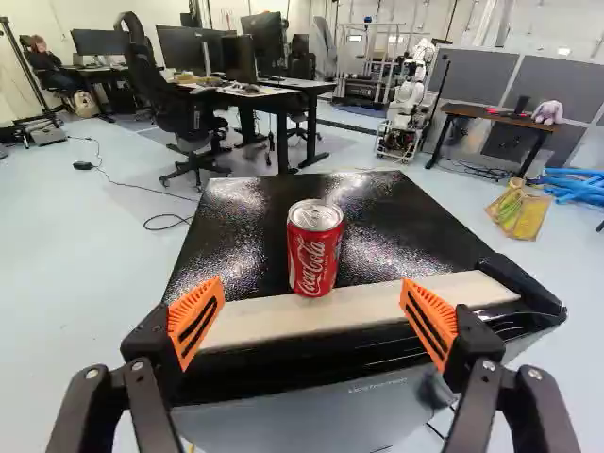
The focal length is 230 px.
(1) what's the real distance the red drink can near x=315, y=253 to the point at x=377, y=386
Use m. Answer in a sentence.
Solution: As the crow flies, the red drink can near x=315, y=253 to the point at x=377, y=386 is 0.177 m.
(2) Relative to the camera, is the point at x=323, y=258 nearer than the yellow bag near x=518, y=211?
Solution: Yes
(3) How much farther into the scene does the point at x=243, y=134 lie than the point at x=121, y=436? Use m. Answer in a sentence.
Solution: The depth gap between the point at x=121, y=436 and the farther point at x=243, y=134 is 2.486 m.
